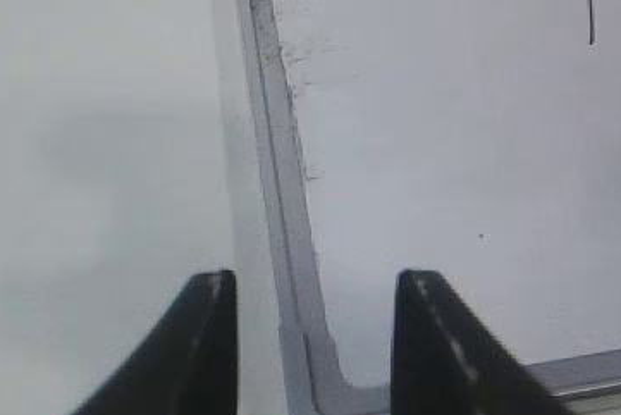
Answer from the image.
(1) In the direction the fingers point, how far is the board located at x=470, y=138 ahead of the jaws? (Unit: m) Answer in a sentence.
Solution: To be level with the board located at x=470, y=138, the gripper must still advance 0.239 meters.
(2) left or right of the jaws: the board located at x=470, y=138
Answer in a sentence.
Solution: Measured against the claw, the board located at x=470, y=138 lies right.
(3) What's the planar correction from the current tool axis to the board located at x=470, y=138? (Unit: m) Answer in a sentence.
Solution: The gripper should go 0.071 meters to the right and 0.071 meters down.
